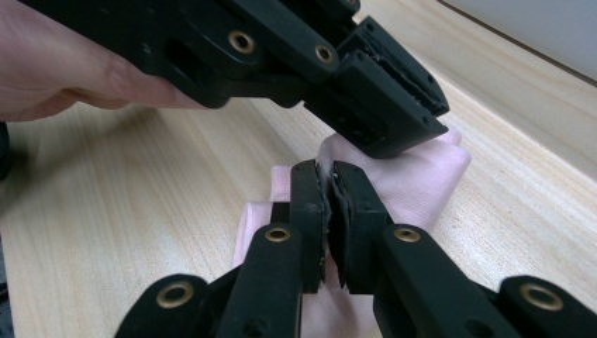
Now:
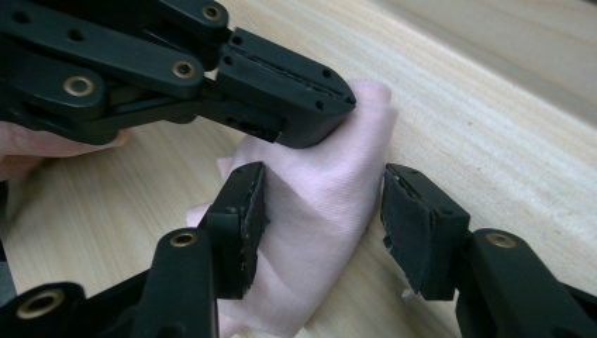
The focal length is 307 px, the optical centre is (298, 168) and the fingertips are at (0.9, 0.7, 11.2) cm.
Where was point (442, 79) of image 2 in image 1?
[477, 130]
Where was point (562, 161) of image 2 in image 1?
[585, 216]
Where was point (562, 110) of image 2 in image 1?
[582, 172]
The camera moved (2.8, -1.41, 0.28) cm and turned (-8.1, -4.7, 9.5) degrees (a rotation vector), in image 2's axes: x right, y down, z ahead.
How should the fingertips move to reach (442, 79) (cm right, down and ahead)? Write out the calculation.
Match in image 1: (477, 130)
Lens distortion: small
Without the rotation = (477, 130) rotated by (8.1, 4.7, -9.5) degrees = (506, 47)
Parallax in x = 506 - 442 = 64 px
Pixels from centre = 506 - 298 = 208 px
Depth = (focal length × move right - pixels from centre × move ahead) / parallax = (307 × 2.8 - 208 × 0.28) / 64 = (859.6 - 58.24) / 64 = 801.36 / 64 = 12.5 cm
Right of the camera = (x - centre x) × depth / focal length = (442 - 298) × 12.5 / 307 = 5.9 cm
Down from the camera = (y - centre y) × depth / focal length = (79 - 168) × 12.5 / 307 = -3.6 cm
Offset = (right, down, depth) - fingertips = (5.9, -3.6, 12.5) - (0.9, 0.7, 11.2) = (5.0, -4.3, 1.3) cm
Would closing now pinch that exact spot? no
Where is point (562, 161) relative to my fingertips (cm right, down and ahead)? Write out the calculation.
Match in image 1: (585, 216)
Lens distortion: small
Without the rotation = (585, 216) rotated by (8.1, 4.7, -9.5) degrees = (637, 121)
Parallax in x = 637 - 562 = 75 px
Pixels from centre = 637 - 298 = 339 px
Depth = (focal length × move right - pixels from centre × move ahead) / parallax = (307 × 2.8 - 339 × 0.28) / 75 = (859.6 - 94.92) / 75 = 764.68 / 75 = 10.2 cm
Right of the camera = (x - centre x) × depth / focal length = (562 - 298) × 10.2 / 307 = 8.8 cm
Down from the camera = (y - centre y) × depth / focal length = (161 - 168) × 10.2 / 307 = -0.2 cm
Offset = (right, down, depth) - fingertips = (8.8, -0.2, 10.2) - (0.9, 0.7, 11.2) = (7.9, -0.9, -1.0) cm
Would closing now pinch that exact spot? no
